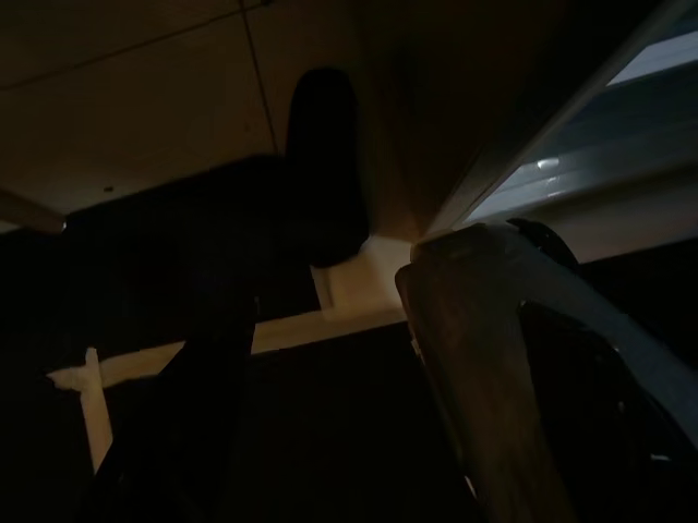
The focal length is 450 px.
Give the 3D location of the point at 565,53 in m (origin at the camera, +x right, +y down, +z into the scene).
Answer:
(0.036, -0.035, 0.075)

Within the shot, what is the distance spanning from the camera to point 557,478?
0.10 m

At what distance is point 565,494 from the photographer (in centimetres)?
9.7

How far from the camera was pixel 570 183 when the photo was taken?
0.29 meters

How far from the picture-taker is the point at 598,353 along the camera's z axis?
8.1 cm

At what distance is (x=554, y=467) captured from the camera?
0.10 meters

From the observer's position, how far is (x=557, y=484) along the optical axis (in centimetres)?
10.0

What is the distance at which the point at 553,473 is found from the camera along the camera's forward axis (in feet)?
0.33

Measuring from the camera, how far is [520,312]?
111 mm

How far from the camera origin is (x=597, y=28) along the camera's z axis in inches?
2.68
